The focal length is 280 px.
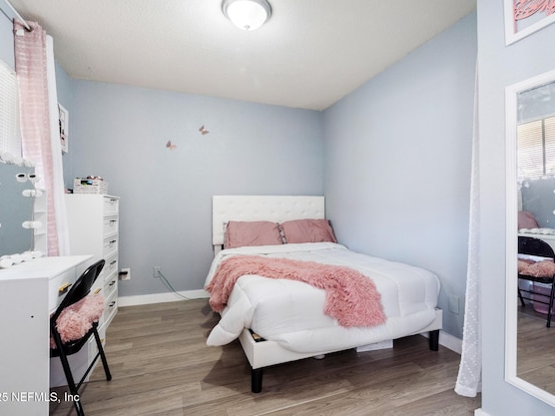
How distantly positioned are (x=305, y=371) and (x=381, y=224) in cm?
163

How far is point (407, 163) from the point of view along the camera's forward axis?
253 centimetres

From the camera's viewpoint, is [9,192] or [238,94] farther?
[238,94]

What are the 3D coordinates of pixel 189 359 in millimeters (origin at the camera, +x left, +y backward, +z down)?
(627, -2045, 1087)

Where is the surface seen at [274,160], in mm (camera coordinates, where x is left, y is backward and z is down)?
(37, -3818, -650)

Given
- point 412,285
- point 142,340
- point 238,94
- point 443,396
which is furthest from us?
point 238,94

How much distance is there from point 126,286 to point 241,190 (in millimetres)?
1712

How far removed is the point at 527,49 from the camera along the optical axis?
1.18 m

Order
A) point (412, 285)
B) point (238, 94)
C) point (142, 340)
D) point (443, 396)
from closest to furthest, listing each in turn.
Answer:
point (443, 396) → point (412, 285) → point (142, 340) → point (238, 94)

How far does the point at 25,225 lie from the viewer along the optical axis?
1.87 meters

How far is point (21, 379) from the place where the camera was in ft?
4.45

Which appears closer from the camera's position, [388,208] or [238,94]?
[388,208]

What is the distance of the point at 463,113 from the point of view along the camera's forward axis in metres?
2.01

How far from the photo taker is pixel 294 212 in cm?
386

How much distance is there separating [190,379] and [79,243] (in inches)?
58.8

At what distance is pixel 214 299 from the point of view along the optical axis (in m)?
2.26

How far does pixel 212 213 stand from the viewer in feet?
11.7

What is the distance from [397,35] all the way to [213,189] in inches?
99.0

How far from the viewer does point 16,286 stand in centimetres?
135

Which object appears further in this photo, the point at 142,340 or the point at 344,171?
the point at 344,171

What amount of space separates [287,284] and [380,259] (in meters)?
1.19

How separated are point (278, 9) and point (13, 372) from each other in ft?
8.33

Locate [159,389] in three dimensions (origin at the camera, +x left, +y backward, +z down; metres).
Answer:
(0.70, -1.71, 1.08)
